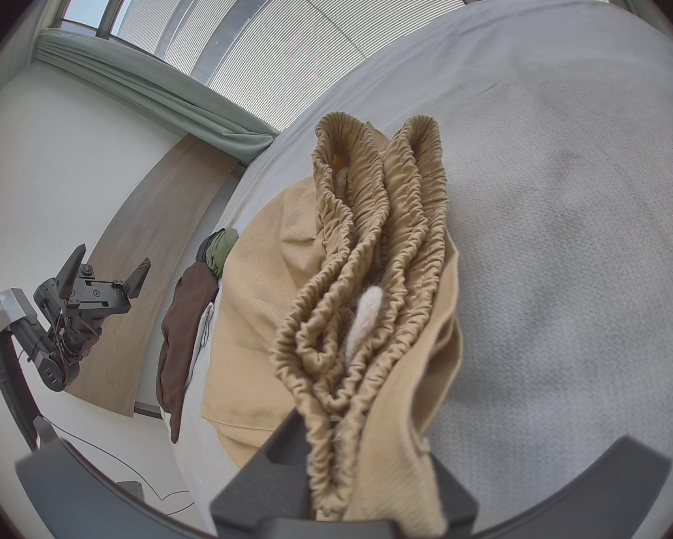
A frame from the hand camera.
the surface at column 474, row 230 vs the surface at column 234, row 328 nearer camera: surface at column 474, row 230
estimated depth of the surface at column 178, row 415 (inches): 12
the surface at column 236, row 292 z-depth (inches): 6
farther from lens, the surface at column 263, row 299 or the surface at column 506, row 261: surface at column 263, row 299
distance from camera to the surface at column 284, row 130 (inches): 38
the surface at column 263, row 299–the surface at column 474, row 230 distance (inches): 5
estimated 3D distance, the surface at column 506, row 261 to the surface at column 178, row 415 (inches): 22
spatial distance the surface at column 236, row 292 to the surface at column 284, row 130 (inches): 45
